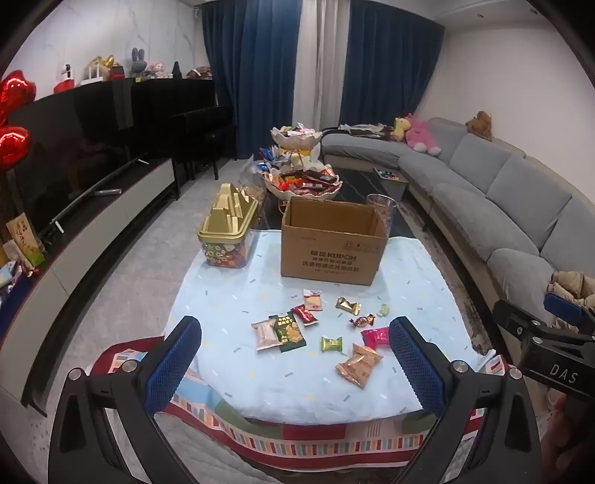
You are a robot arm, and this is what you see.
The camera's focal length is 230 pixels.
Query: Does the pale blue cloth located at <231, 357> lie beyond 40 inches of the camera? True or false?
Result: false
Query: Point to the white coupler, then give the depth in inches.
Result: can't see any white coupler
